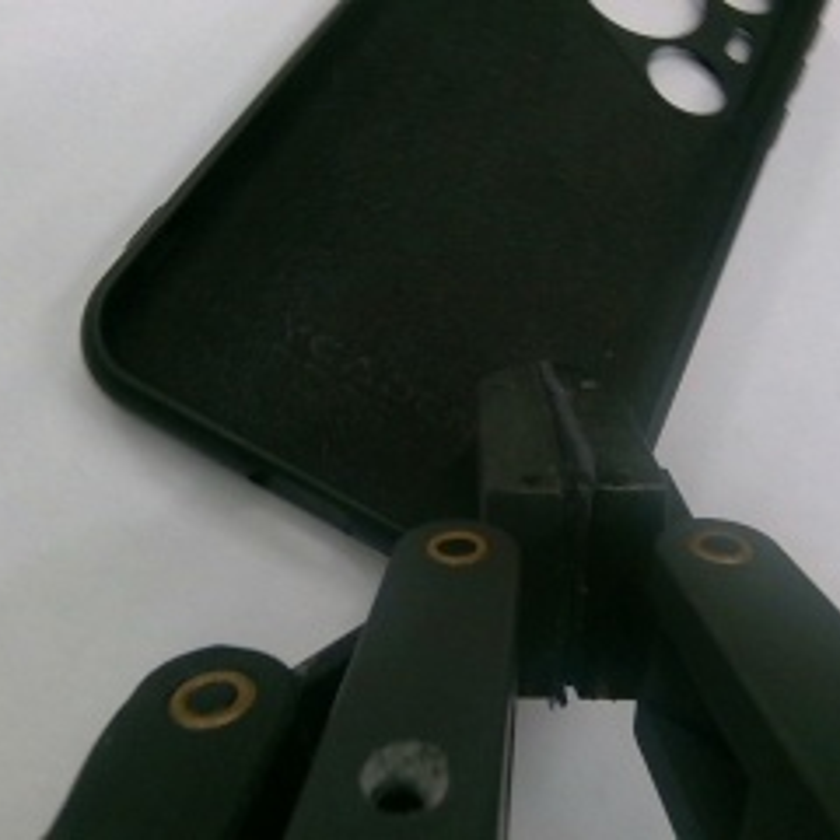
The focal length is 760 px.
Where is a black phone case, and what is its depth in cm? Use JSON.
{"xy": [453, 218], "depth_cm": 12.8}
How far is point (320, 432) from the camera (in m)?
0.10
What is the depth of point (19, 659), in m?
0.09
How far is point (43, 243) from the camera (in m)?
0.11
